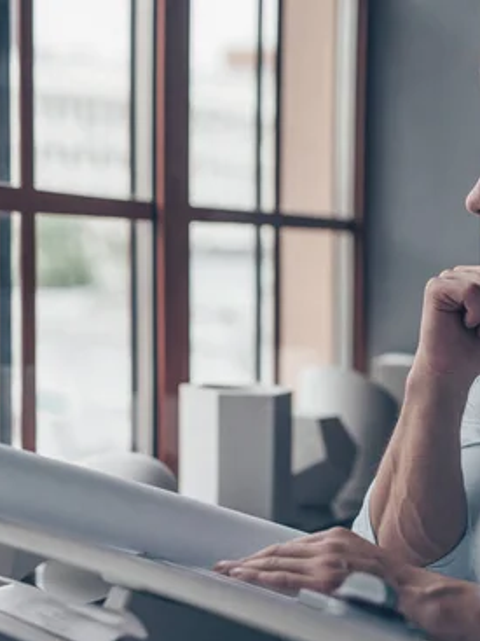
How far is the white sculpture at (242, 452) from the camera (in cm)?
181.6
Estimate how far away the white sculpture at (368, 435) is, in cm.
231.4
